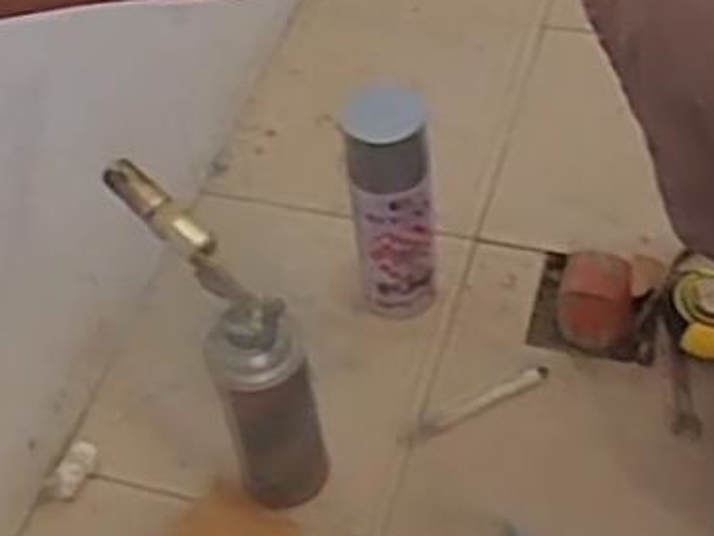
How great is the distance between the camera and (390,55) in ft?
3.94

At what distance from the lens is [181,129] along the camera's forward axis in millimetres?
1095

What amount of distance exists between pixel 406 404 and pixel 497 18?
0.47 m

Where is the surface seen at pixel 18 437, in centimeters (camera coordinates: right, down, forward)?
(-24.6, 12.3, 88.6)

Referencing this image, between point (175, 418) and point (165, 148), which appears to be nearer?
point (175, 418)

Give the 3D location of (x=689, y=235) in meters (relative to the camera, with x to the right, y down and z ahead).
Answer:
(0.197, -0.019, 0.704)

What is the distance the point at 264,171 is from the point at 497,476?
400mm

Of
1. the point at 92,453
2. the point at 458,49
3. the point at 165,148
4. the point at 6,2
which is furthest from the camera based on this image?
the point at 458,49

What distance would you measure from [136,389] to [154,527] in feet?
0.40

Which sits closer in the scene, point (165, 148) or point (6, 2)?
point (6, 2)

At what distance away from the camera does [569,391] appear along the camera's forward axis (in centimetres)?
94.4

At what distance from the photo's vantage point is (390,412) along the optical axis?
94.7cm

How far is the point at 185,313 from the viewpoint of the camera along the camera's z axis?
1.02 metres

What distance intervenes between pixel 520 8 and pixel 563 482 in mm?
543

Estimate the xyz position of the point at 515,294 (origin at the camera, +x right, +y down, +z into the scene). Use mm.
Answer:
(137, 22, 1032)

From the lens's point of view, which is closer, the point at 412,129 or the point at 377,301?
the point at 412,129

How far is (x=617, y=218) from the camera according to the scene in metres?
1.07

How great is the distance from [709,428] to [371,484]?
10.18 inches

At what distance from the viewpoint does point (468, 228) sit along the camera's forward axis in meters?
1.07

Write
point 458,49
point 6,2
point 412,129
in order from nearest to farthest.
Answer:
point 6,2 → point 412,129 → point 458,49

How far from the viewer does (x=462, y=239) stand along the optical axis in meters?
1.06

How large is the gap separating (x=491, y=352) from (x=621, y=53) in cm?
33.0

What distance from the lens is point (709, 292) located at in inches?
37.11
